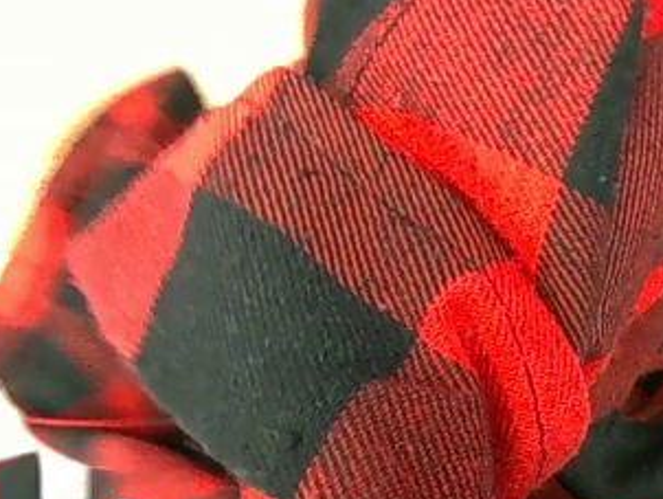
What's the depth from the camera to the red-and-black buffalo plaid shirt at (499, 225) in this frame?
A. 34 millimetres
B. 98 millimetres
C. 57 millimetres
B
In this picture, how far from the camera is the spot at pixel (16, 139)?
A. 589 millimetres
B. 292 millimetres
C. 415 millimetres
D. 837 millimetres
A
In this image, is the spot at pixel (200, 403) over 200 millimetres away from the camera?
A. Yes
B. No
B
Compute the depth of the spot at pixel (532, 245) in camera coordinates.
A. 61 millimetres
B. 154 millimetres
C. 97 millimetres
C
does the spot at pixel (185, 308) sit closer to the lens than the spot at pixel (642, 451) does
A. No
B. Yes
B
